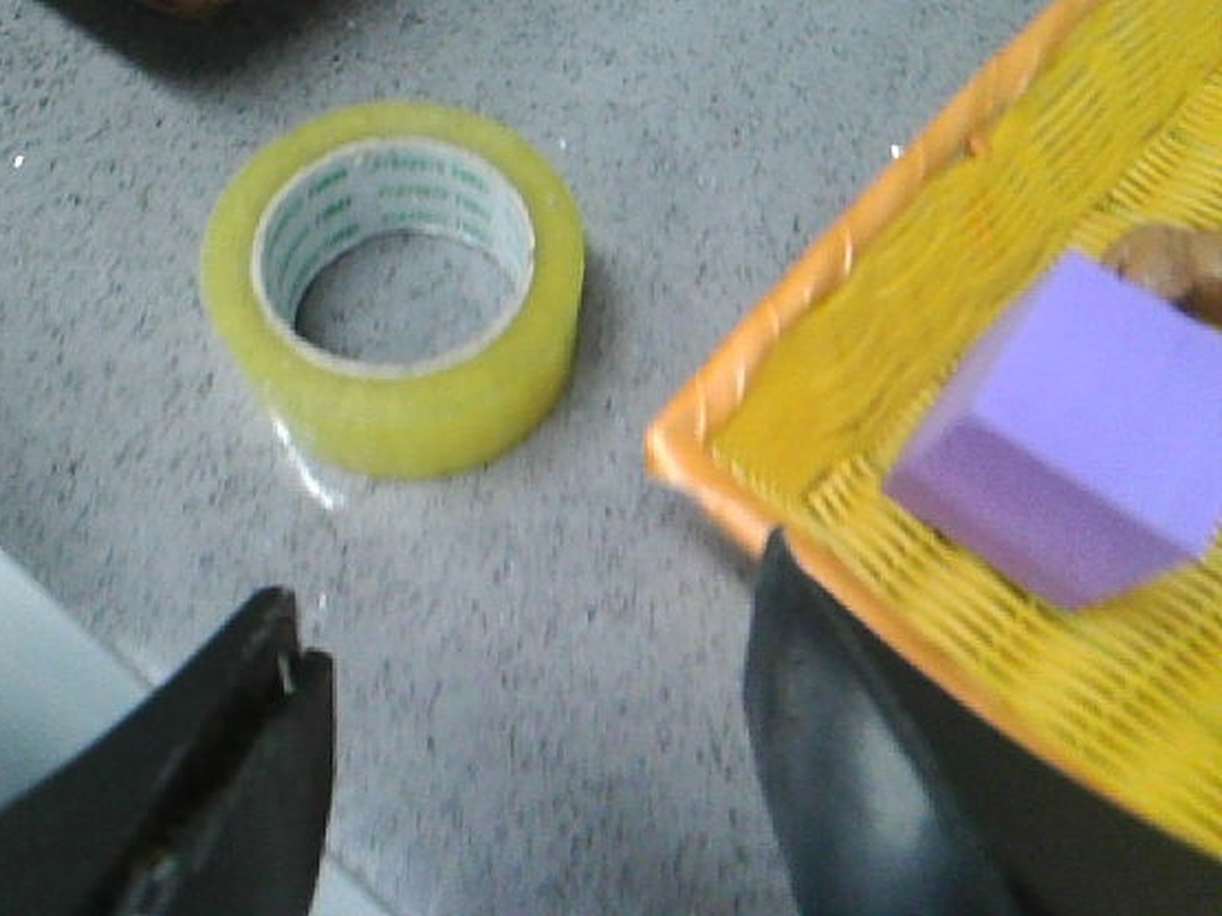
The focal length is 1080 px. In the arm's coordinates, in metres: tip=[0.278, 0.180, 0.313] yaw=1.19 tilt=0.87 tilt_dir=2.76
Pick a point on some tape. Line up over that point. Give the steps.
Tape: pixel (368, 172)
Where the gripper would land: (534, 848)
Offset right in the image ≈ -0.048 m
Offset up in the image ≈ 0.190 m
Image right, in the arm's axes = (cos(yaw), sin(yaw)) = (cos(1.19), sin(1.19)) = (0.372, 0.928)
Image up, in the arm's axes = (-sin(yaw), cos(yaw)) = (-0.928, 0.372)
Move = offset right × image right + offset up × image up = -0.048 × (0.372, 0.928) + 0.190 × (-0.928, 0.372) = (-0.194, 0.026) m
Target = tip + move = (0.278, 0.180) + (-0.194, 0.026) = (0.084, 0.206) m
Length of the move = √((-0.194)² + 0.026²) = 0.196 m
Lined up before moving (within 0.02 m)? 0.196 ≥ 0.02, so no
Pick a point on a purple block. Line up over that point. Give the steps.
Purple block: pixel (1062, 459)
Where the gripper would land: (534, 848)
Offset right in the image ≈ 0.124 m
Offset up in the image ≈ 0.074 m
Image right, in the arm's axes = (cos(yaw), sin(yaw)) = (cos(1.19), sin(1.19)) = (0.372, 0.928)
Image up, in the arm's axes = (-sin(yaw), cos(yaw)) = (-0.928, 0.372)
Move = offset right × image right + offset up × image up = 0.124 × (0.372, 0.928) + 0.074 × (-0.928, 0.372) = (-0.023, 0.143) m
Target = tip + move = (0.278, 0.180) + (-0.023, 0.143) = (0.255, 0.323) m
Length of the move = √((-0.023)² + 0.143²) = 0.145 m
Lined up before moving (within 0.02 m)? 0.145 ≥ 0.02, so no
